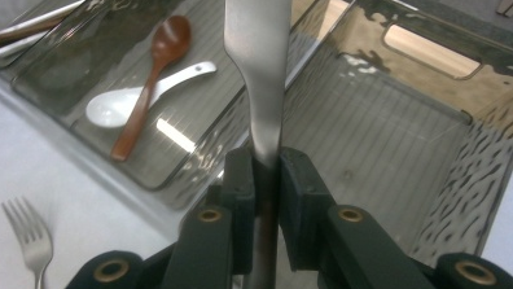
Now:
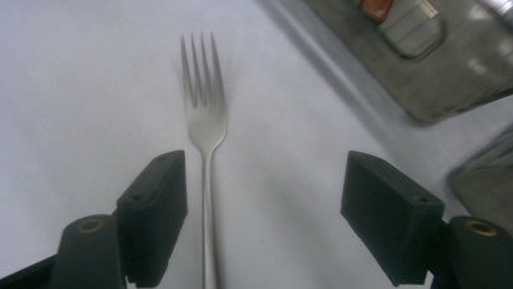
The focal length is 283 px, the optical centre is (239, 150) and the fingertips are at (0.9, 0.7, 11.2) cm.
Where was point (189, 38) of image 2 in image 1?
[8, 202]
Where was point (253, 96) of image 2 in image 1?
[68, 223]
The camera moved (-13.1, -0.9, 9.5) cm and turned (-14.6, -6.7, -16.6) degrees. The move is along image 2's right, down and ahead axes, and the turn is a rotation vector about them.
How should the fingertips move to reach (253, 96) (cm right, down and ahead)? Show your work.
In image 1: (68, 223)
Lens distortion: small
Corrected for the turn = (68, 223) rotated by (14.6, 6.7, 16.6) degrees = (109, 105)
Parallax in x = 109 - 253 = -144 px
Pixels from centre = 109 - 239 = -130 px
Depth = (focal length * move right - pixels from centre * move ahead) / parallax = (283 * (-13.1) - (-130) * 9.5) / (-144) = (-3707.3 - (-1235)) / (-144) = -2472.3 / (-144) = 17.2 cm
Right of the camera = (x - centre x) * depth / focal length = (253 - 239) * 17.2 / 283 = 0.9 cm
Down from the camera = (y - centre y) * depth / focal length = (96 - 150) * 17.2 / 283 = -3.3 cm
From the fingertips = (right, down, depth) - fingertips = (0.9, -3.3, 17.2) - (0.9, 0.7, 11.2) = (0.0, -4.0, 6.0) cm
Between the fingers? no
